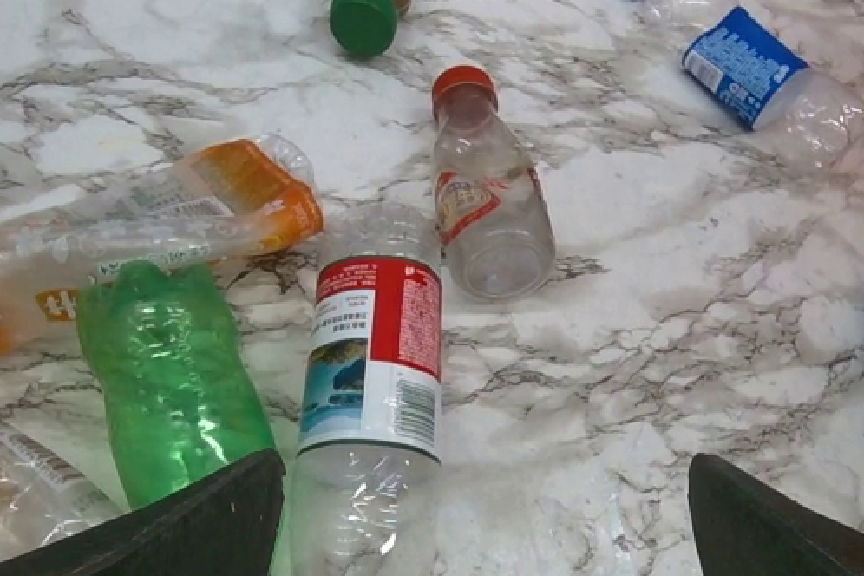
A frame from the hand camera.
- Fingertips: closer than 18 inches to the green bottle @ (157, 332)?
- Yep
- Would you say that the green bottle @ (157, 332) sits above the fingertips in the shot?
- Yep
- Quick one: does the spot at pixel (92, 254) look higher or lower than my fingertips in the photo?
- Higher
